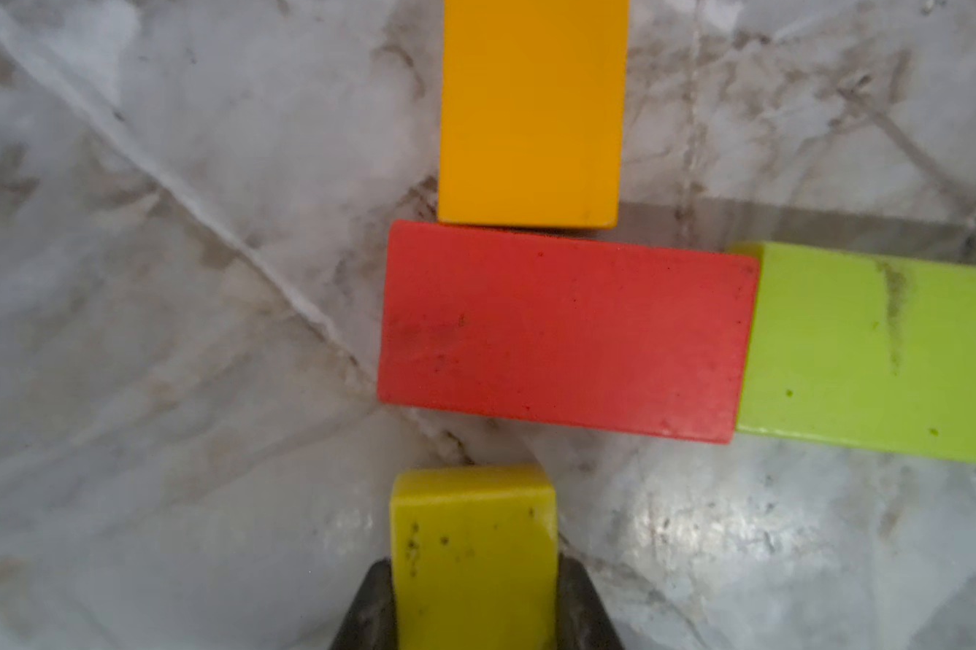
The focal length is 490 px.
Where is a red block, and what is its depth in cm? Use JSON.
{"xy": [538, 329], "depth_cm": 8.4}
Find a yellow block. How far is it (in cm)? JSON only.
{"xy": [474, 556], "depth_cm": 8.2}
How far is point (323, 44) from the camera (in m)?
0.09
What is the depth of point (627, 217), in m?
0.10
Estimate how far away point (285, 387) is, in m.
0.10
